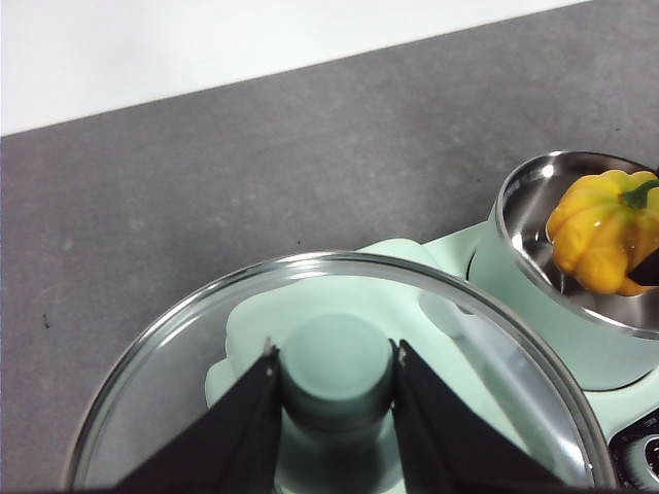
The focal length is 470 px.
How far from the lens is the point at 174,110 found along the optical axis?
58.5 centimetres

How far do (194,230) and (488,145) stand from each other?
1.182ft

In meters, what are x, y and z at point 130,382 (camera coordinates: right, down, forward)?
(-0.069, 0.045, 0.158)

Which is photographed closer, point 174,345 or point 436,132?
point 174,345

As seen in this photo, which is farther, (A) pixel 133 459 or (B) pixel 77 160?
(B) pixel 77 160

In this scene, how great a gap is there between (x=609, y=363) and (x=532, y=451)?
0.581 feet

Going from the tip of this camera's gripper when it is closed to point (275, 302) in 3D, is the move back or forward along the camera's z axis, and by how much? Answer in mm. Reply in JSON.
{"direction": "forward", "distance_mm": 64}

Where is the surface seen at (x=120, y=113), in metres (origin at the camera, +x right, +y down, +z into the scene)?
(-0.265, -0.164, 0.576)

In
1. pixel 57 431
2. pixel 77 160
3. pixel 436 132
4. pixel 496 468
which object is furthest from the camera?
pixel 436 132

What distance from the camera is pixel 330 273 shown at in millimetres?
191

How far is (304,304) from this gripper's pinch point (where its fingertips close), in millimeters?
68

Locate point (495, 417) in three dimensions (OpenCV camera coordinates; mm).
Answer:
(56, 60, 167)

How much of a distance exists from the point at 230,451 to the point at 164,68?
23.14 inches

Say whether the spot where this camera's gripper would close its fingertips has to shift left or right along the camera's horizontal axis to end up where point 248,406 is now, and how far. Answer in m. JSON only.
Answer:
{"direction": "left", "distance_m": 0.018}

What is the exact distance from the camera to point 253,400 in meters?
0.090

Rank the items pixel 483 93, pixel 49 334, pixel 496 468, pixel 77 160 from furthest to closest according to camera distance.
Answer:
pixel 483 93
pixel 77 160
pixel 49 334
pixel 496 468

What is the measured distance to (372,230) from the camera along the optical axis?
0.483m

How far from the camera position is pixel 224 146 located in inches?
21.67

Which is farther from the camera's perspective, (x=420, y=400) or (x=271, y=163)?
(x=271, y=163)

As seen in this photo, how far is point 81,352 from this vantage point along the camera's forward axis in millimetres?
387

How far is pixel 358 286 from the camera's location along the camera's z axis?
191 millimetres

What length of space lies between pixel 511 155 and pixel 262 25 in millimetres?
347

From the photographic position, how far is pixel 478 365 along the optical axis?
17.6 centimetres

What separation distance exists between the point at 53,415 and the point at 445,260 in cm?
33.1

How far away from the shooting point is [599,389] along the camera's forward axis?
32.9cm

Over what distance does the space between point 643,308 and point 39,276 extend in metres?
0.503

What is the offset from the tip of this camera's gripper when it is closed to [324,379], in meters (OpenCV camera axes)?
(-0.004, 0.001, -0.016)
